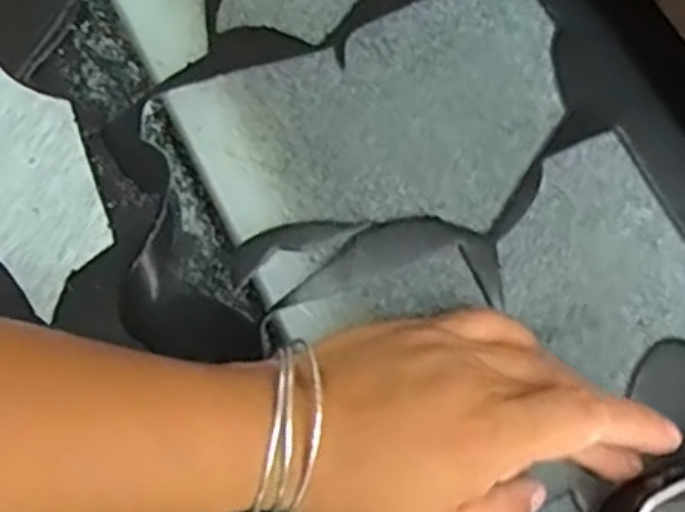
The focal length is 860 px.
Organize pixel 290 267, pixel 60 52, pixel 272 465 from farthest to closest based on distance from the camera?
pixel 60 52 > pixel 290 267 > pixel 272 465

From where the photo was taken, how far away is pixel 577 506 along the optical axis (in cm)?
37.5

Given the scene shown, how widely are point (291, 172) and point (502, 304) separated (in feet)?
0.362

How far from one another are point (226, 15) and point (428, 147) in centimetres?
11.6

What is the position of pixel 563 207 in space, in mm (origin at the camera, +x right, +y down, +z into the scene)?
(101, -24, 403)

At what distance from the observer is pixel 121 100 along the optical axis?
42.5 centimetres

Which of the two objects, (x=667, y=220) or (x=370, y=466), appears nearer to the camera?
(x=370, y=466)

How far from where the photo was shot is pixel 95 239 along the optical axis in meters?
0.406

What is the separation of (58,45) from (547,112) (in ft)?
0.817

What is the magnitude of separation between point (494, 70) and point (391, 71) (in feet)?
0.165

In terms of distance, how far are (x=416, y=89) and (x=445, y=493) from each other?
0.188 metres

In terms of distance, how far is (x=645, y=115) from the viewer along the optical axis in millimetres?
412

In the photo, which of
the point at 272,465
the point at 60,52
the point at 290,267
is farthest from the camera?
the point at 60,52

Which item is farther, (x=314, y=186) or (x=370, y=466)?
(x=314, y=186)

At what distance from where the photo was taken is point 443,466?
0.316 m

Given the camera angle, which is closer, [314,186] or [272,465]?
[272,465]

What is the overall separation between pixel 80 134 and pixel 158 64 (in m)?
0.054

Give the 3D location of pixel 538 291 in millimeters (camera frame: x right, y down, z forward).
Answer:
(86, 15, 394)

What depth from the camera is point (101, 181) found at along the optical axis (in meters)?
0.411

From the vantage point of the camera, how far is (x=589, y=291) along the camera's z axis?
0.398 m

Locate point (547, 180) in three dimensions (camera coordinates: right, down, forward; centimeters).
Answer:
(9.4, -3.6, 40.4)

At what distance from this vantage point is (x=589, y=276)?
399mm

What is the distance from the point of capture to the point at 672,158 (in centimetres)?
41.2
